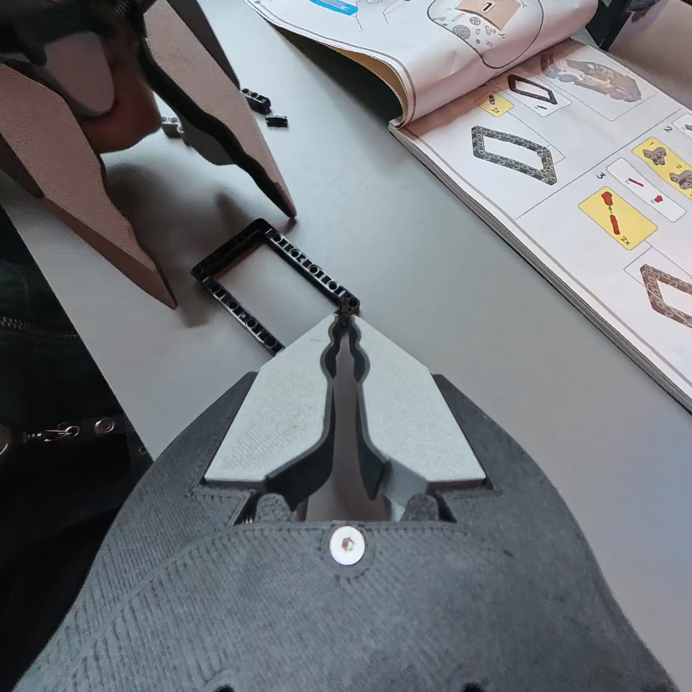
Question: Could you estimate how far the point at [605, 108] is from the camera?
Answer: 220 mm

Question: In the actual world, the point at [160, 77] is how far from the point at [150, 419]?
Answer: 163 mm

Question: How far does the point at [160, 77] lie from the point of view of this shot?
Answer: 132 mm

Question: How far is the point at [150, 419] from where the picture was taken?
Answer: 152 mm

